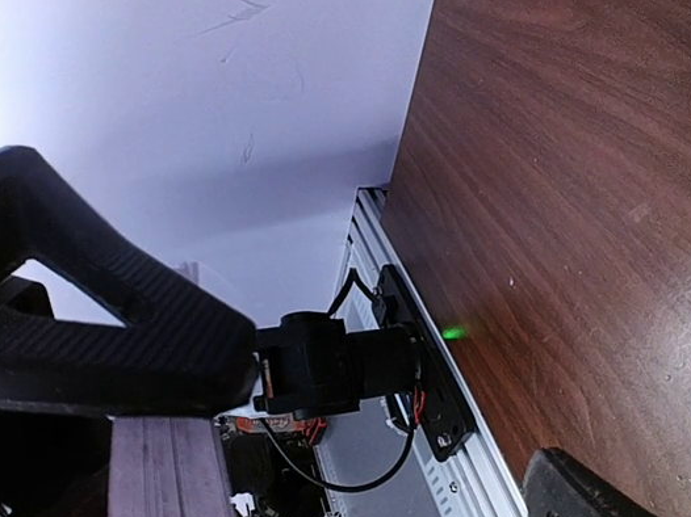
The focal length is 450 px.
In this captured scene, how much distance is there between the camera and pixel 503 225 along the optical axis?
0.290 metres

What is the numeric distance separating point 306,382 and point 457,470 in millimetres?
152

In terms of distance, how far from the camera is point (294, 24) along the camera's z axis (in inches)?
15.04

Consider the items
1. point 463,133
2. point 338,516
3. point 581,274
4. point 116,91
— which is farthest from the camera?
point 338,516

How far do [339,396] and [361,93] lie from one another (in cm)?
30.5

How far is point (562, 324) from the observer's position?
0.785 ft

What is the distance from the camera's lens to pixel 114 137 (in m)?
0.415

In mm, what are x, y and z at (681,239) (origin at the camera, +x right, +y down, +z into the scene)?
(151, -7, 161)

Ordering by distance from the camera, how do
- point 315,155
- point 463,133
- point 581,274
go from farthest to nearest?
point 315,155, point 463,133, point 581,274

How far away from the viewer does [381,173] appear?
0.532 meters

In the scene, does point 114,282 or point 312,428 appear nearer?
point 114,282

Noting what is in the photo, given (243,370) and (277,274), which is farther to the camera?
(277,274)

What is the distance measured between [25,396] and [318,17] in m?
0.418

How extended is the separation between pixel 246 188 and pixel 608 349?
1.352 feet

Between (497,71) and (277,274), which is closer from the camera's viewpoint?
(497,71)

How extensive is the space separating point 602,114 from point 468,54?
14.0 cm

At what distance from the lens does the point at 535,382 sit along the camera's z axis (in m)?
0.263

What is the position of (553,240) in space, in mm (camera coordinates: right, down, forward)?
(123, -10, 244)

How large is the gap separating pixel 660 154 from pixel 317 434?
2.421 feet

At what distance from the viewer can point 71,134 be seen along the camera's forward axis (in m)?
0.397

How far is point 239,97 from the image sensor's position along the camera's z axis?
0.423 m

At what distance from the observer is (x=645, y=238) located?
181 millimetres

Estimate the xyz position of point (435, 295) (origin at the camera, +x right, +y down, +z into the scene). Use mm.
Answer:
(79, 33, 385)
